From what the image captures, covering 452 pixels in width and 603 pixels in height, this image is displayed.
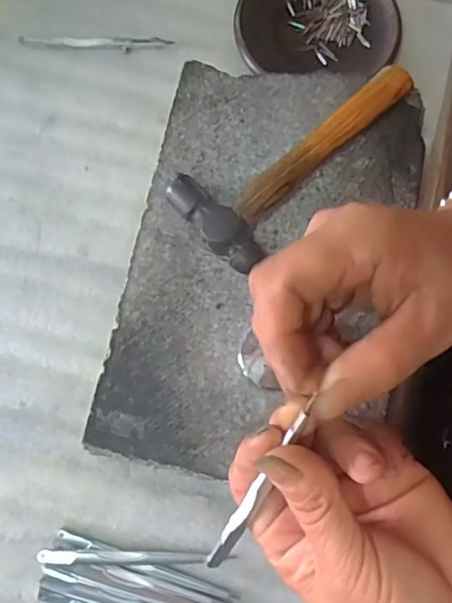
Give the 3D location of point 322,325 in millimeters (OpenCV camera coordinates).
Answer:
(40, 10, 235)

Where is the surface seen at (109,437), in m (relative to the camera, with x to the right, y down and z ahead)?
(-0.059, 0.068, 0.290)

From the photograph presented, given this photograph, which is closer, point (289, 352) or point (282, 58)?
point (289, 352)

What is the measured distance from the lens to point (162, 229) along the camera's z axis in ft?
1.03

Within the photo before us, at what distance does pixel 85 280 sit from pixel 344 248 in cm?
21.4

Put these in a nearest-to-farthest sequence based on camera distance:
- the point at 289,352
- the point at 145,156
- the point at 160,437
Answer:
the point at 289,352
the point at 160,437
the point at 145,156

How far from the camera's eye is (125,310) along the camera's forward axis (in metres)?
0.30

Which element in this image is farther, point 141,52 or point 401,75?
point 141,52

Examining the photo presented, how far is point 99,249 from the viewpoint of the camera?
36.9 cm

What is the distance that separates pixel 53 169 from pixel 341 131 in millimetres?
194

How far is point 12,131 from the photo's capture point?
1.267 feet

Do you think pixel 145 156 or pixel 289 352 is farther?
pixel 145 156

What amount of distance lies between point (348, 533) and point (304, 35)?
33.7cm

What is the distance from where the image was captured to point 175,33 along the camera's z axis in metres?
0.40

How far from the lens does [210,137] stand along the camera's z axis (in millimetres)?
326

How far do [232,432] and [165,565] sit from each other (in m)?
0.10

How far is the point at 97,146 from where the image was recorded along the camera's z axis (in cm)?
38.6

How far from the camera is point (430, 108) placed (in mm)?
385

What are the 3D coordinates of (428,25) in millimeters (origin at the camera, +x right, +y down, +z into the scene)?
(147, -201, 398)

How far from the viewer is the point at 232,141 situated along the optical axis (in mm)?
326

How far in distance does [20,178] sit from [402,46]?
282 millimetres

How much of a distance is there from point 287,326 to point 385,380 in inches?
1.55

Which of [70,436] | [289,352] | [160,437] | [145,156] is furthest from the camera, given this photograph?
[145,156]
